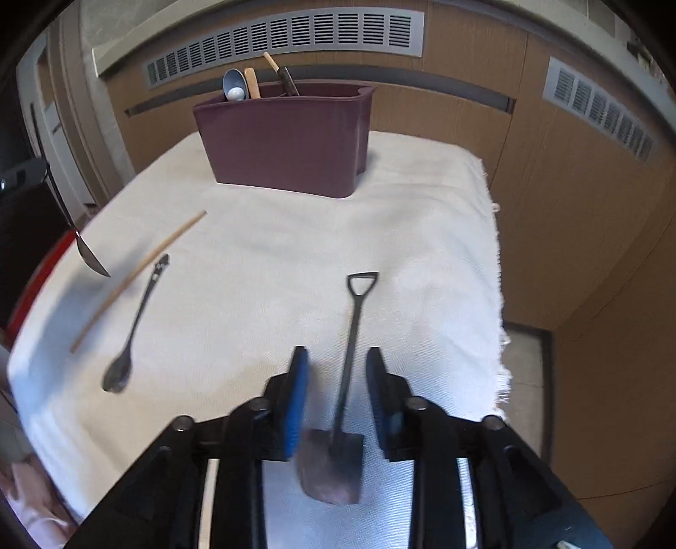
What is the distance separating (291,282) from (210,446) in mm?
135

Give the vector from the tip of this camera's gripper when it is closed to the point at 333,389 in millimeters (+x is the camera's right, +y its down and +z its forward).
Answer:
(-3, 22, 11)

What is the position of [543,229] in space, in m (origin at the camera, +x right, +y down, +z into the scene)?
(0.404, -0.112, 0.381)

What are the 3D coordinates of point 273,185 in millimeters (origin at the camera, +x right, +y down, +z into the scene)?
(-67, -109, 259)

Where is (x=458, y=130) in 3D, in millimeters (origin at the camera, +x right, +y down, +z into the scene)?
(188, -243, 318)

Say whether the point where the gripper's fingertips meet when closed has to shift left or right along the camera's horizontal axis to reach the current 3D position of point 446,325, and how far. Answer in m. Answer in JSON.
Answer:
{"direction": "right", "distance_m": 0.069}

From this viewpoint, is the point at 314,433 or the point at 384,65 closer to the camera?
the point at 314,433

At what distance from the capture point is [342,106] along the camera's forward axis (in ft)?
0.557

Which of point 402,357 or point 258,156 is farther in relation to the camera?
point 258,156

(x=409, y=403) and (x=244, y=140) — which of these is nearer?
(x=409, y=403)

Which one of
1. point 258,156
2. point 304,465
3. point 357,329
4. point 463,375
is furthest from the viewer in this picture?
point 258,156

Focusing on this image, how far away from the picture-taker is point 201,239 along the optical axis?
0.715 feet

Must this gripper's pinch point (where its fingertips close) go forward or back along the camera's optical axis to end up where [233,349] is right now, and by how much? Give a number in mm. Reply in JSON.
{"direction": "forward", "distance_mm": 26}

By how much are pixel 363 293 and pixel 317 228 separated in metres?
0.078

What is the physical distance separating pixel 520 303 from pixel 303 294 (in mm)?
628

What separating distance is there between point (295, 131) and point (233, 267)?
0.130m

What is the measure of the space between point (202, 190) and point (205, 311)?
0.592ft

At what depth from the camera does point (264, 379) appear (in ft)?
0.472

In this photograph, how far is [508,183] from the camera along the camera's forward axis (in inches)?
13.84

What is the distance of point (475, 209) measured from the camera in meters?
0.229

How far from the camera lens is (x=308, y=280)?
187 millimetres

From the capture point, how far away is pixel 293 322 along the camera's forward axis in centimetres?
16.7

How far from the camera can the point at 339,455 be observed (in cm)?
11.6

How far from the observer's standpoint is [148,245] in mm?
218

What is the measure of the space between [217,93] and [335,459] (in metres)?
0.577

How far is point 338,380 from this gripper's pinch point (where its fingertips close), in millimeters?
22

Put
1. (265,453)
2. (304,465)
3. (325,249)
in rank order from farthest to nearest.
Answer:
(325,249), (304,465), (265,453)
